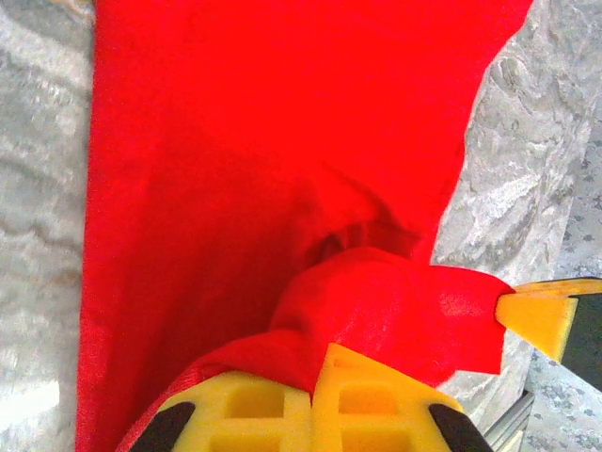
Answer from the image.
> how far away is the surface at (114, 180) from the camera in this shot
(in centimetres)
roughly 13.7 cm
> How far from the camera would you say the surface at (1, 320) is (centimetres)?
roughly 12.9 cm
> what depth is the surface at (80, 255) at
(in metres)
roughly 0.139 m
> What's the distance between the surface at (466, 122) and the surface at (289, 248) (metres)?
roughly 0.161 m
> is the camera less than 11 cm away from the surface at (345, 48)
no
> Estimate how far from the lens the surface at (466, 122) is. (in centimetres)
roughly 25.7 cm
